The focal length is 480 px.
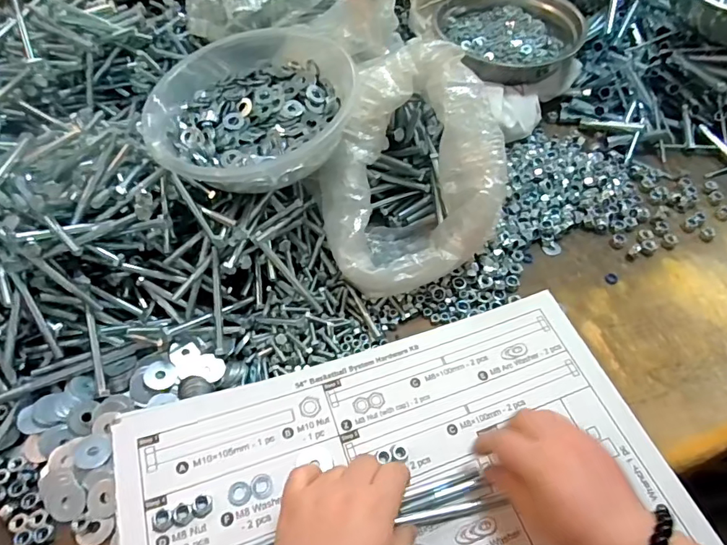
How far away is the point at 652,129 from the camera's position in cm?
67.0

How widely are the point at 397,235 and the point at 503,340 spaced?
17.7 cm

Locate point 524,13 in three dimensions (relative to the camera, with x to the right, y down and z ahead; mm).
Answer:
(258, -414, 765)

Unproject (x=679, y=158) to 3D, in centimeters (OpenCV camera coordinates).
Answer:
(44.9, -16.1, 66.2)

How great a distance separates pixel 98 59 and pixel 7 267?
31.3 cm

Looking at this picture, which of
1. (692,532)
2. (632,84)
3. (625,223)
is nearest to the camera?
(692,532)

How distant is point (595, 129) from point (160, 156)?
59.3cm

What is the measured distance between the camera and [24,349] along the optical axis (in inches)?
17.51

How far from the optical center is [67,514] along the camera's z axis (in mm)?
369

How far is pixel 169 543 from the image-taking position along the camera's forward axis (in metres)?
0.329

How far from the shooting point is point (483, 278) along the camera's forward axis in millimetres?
503

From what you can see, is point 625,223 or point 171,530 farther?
point 625,223

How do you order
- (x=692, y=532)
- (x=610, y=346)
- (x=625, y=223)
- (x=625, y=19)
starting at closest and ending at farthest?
(x=692, y=532), (x=610, y=346), (x=625, y=223), (x=625, y=19)

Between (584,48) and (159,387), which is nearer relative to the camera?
(159,387)

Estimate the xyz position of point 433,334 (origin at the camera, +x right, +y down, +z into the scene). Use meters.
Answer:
(0.066, 0.058, 0.439)

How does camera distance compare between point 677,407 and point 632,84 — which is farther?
point 632,84

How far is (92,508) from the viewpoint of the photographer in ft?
1.223

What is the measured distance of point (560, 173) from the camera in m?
0.606

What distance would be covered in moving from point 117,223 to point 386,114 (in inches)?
10.35

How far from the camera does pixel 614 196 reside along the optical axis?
1.940ft

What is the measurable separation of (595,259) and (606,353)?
12.6cm

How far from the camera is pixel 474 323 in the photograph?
0.447 m

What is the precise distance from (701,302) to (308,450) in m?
0.451
